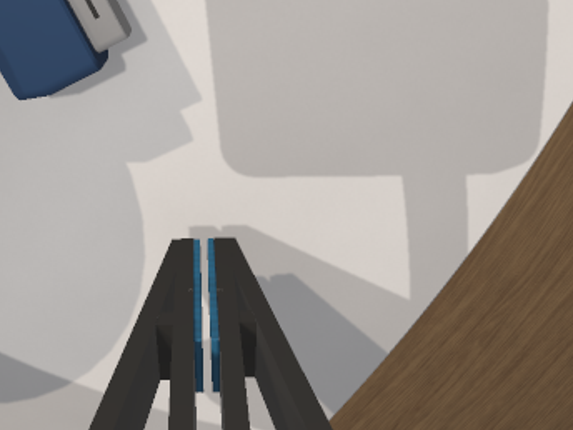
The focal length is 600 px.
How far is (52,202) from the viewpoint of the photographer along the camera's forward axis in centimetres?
12.5

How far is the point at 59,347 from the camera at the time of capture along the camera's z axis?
0.146 metres

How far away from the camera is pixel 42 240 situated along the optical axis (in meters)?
0.129

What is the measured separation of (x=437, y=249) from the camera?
143 millimetres
